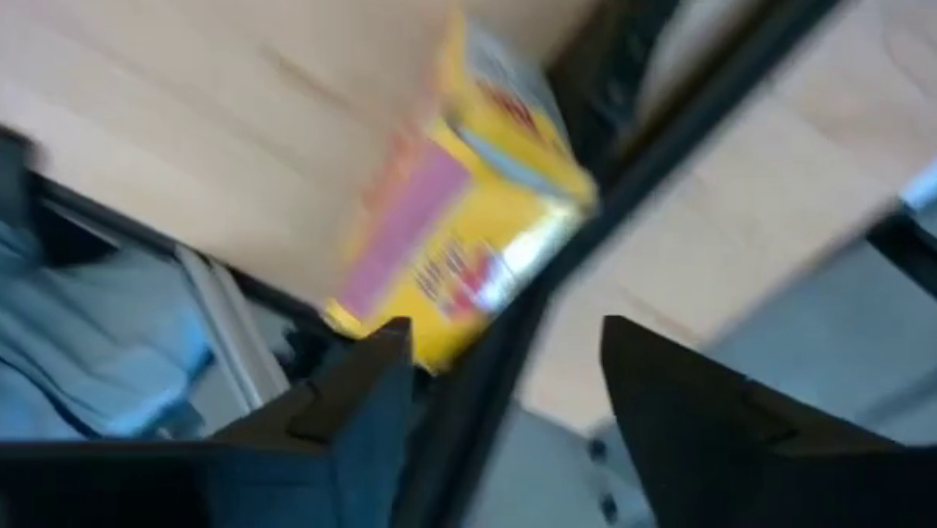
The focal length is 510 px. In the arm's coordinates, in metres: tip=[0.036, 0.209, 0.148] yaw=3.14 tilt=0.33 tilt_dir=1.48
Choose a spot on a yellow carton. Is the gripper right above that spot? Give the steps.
Yellow carton: at (455, 231)
Where the gripper would land: (503, 260)
Gap right in the picture: about -0.012 m
Gap up in the picture: about 0.009 m
Picture right, in the arm's axes = (cos(yaw), sin(yaw)) = (cos(3.14), sin(3.14)) = (-1.000, 0.002)
Picture up, in the arm's axes = (-sin(yaw), cos(yaw)) = (-0.002, -1.000)
Move = gap right * picture right + gap up * picture up = -0.012 * (-1.000, 0.002) + 0.009 * (-0.002, -1.000) = (0.012, -0.009) m
Target = tip + move = (0.036, 0.209) + (0.012, -0.009) = (0.048, 0.200) m
Distance to move = sqrt(0.012^2 + (-0.009)^2) = 0.015 m
Lined up (within 0.02 m)? 0.015 < 0.02, so yes
